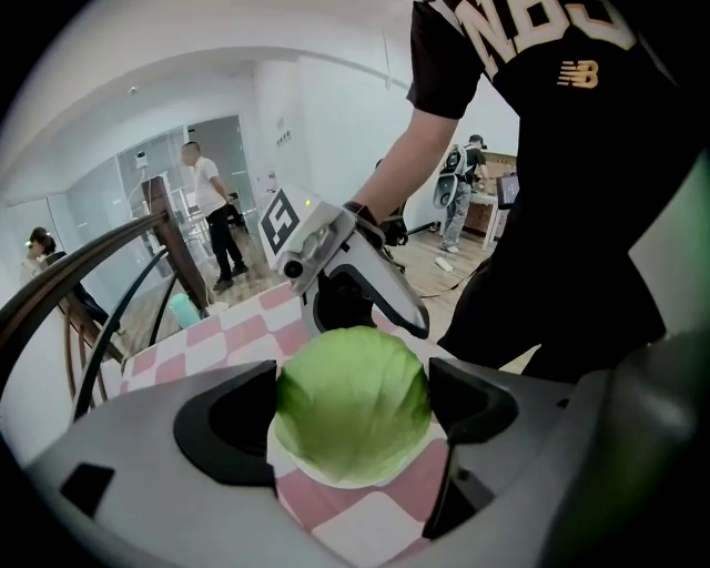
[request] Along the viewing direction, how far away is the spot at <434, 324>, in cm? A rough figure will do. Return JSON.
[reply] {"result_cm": 122}
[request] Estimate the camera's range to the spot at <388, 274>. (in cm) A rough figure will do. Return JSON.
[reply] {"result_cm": 11}
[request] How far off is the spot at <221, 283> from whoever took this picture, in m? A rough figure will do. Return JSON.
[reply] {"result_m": 1.84}
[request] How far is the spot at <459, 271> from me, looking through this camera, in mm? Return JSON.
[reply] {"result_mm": 1744}
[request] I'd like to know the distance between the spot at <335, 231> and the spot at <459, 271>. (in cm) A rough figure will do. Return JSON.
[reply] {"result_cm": 202}
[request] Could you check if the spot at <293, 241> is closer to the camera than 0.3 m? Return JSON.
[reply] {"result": true}
